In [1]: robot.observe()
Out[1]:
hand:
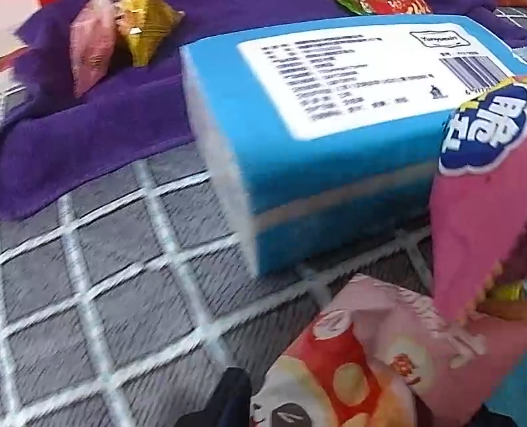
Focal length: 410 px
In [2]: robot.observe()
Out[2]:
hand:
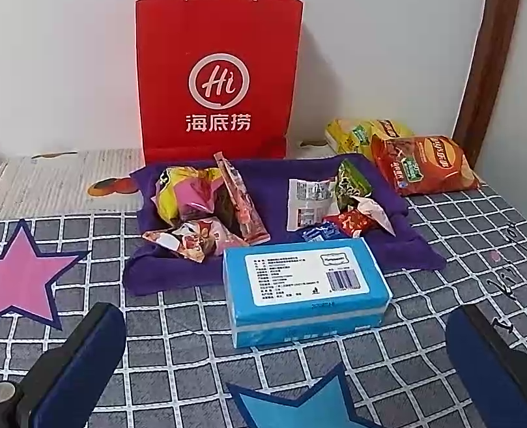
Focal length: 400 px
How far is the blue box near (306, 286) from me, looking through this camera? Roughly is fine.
Somewhere near 38 cm.

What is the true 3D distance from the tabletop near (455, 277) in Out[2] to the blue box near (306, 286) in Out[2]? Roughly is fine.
The distance is about 23 cm.

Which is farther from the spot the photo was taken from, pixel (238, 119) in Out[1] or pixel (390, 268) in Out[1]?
Pixel (390, 268) in Out[1], it's more distant.

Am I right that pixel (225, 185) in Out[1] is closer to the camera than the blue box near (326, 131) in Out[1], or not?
No

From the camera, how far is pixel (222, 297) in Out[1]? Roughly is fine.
Depth: 15 cm.

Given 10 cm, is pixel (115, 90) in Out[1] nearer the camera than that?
No

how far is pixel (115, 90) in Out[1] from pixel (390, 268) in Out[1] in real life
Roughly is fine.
Somewhere around 19 cm.

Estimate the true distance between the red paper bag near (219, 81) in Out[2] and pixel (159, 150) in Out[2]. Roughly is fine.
That's roughly 14 cm.

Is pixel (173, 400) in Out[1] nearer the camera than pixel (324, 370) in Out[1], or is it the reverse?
Should be pixel (324, 370) in Out[1].

